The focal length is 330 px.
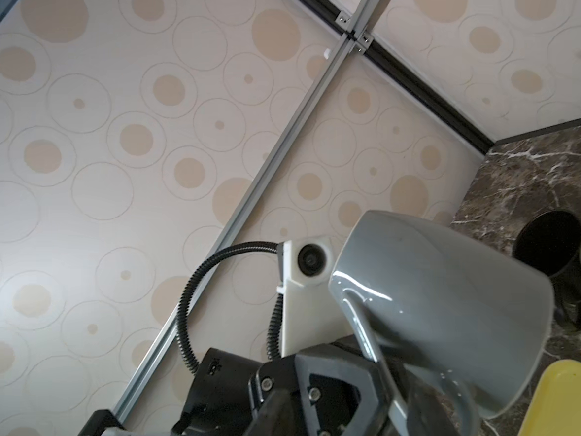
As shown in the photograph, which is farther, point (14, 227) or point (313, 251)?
point (14, 227)

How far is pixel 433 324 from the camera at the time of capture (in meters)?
0.14

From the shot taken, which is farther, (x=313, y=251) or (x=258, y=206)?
(x=258, y=206)

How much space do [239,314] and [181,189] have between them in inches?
10.93

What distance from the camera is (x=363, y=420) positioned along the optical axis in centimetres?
14.7

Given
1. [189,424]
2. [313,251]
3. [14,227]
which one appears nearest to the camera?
[313,251]

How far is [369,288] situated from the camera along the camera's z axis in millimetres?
159

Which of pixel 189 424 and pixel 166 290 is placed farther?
pixel 166 290

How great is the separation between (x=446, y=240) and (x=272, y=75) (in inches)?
26.51

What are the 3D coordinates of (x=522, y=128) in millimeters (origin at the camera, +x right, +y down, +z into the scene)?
(521, -188, 660)

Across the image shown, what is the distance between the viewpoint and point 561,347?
14.05 inches

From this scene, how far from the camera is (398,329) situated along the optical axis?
0.15 m

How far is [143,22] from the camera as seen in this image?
0.72m

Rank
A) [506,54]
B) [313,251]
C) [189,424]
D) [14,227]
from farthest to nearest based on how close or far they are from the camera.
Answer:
[14,227]
[506,54]
[189,424]
[313,251]

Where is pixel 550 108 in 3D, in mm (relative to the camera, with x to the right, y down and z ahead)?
(505, -200, 559)

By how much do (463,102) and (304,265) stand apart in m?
0.69

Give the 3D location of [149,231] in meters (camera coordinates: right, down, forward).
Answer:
(-0.273, 0.024, 0.730)

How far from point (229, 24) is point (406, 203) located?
54.4 cm

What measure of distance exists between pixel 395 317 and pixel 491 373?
0.05 m

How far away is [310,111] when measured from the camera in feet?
2.38

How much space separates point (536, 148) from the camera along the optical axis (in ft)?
1.88

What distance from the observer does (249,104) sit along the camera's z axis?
2.430 feet

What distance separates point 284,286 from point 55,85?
27.38 inches
